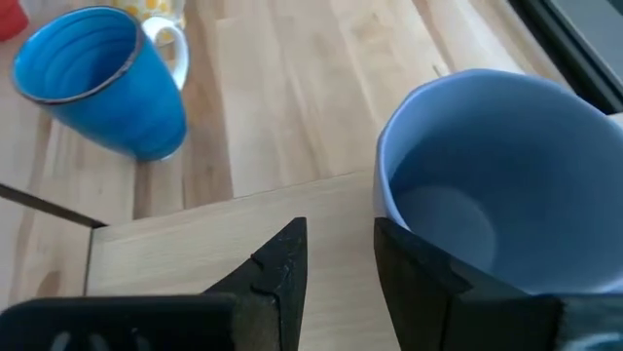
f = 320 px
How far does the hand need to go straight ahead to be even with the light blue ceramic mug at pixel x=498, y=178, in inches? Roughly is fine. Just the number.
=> 2
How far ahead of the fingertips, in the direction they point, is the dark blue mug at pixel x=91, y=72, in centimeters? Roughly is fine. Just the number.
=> 17
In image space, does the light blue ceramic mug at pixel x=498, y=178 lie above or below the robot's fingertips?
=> above
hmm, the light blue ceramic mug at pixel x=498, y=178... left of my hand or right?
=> right
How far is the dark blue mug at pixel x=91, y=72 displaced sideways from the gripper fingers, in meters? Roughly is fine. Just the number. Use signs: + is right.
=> -0.20
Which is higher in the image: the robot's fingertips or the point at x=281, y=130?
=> the point at x=281, y=130
